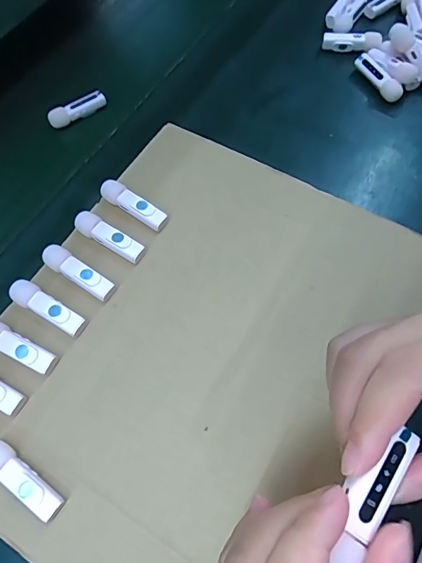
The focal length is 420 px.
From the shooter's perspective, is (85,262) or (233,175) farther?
(233,175)

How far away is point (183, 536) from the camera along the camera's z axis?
0.267m

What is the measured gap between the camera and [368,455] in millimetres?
155

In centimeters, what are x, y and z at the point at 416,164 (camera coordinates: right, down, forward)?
(20.3, -11.6, 41.2)

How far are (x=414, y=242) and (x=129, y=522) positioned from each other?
11.86 inches

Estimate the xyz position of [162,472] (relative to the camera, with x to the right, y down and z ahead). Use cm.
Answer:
(-3.2, 12.9, 28.2)

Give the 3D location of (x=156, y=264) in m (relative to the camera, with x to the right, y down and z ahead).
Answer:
(-0.046, -0.014, 0.345)

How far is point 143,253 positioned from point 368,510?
24.6 centimetres

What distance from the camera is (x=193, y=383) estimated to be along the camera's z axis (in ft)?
1.014

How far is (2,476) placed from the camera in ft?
0.884

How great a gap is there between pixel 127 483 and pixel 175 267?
6.39 inches

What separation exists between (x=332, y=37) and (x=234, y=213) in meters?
0.261

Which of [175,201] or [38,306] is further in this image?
[175,201]

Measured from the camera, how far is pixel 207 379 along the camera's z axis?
0.310 meters

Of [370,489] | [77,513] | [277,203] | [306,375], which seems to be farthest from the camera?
[277,203]

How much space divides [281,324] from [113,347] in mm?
131

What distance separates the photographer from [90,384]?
1.021 ft

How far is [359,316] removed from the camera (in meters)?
0.325

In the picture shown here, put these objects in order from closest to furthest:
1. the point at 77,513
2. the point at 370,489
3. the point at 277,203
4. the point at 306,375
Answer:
1. the point at 370,489
2. the point at 77,513
3. the point at 306,375
4. the point at 277,203

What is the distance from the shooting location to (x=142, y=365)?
1.036 feet

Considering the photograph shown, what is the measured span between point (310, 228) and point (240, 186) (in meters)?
0.073

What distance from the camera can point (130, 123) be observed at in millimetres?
453
